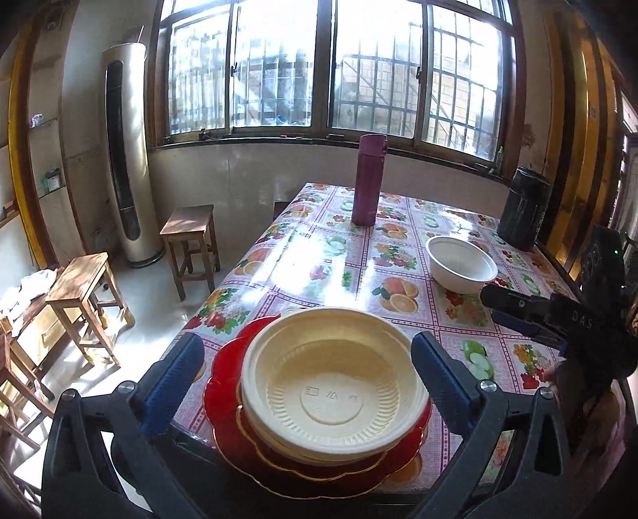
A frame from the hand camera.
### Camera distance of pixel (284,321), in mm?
approx. 212 millimetres

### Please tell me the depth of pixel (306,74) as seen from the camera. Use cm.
approx. 125.5 centimetres

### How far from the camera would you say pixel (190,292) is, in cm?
approx. 145.0 centimetres

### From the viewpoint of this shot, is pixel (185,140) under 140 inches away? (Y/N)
Y

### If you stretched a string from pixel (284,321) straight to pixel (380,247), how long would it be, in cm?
approx. 35.4 centimetres

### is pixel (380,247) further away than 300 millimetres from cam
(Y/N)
Y

